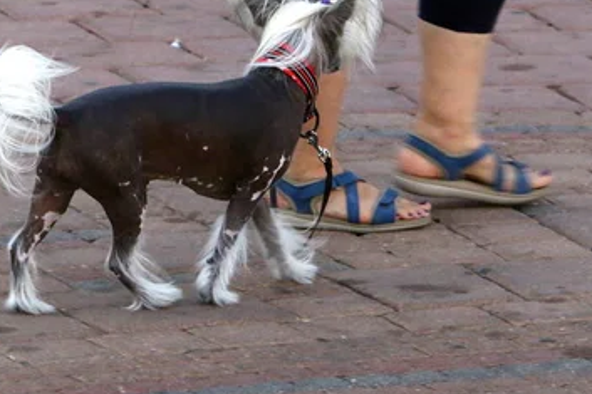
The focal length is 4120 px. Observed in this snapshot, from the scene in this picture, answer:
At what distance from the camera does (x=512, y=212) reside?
36.0 ft

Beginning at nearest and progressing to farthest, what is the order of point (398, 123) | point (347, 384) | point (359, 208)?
point (347, 384)
point (359, 208)
point (398, 123)

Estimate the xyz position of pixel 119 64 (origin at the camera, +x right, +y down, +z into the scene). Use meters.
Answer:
(-0.56, -0.42, 13.13)

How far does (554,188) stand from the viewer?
11.3 meters

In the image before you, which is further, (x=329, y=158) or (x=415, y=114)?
(x=415, y=114)

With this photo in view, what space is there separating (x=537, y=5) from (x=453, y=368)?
239 inches

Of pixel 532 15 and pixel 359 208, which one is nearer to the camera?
pixel 359 208

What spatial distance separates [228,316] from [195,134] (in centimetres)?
54

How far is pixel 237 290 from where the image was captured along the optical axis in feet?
31.8

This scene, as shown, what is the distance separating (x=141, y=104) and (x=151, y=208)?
6.43ft

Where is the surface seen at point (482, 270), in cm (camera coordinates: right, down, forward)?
(45, 18, 1007)

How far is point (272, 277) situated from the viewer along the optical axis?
9.86 metres

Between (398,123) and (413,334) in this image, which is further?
(398,123)

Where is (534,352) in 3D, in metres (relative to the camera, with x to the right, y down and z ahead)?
(0.52, 0.34, 9.00)

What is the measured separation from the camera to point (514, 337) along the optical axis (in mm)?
9175

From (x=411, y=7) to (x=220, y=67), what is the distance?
1.65 metres

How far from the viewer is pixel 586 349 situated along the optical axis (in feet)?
29.7

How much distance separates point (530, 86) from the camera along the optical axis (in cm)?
1315

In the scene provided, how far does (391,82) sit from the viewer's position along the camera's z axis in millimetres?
13163

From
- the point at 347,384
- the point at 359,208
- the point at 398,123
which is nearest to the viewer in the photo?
the point at 347,384

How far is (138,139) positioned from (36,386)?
70 cm

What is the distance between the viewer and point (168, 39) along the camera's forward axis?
13.7 metres

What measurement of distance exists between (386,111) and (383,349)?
3.67m
